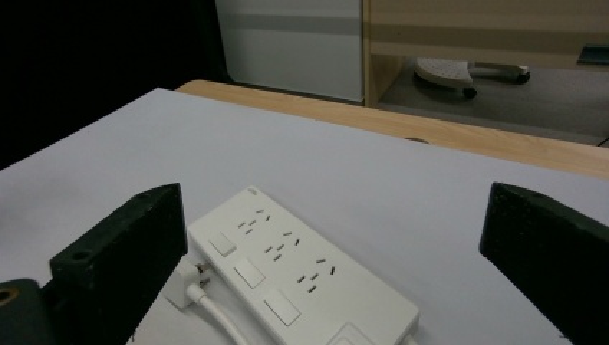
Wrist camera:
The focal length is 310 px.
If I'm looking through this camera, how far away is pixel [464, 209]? 32.2 cm
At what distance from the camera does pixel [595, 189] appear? 32.1 cm
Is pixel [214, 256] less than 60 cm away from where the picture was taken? Yes
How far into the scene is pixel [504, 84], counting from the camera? 170.4 cm
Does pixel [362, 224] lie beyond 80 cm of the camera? No
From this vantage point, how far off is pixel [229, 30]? 170.2 cm
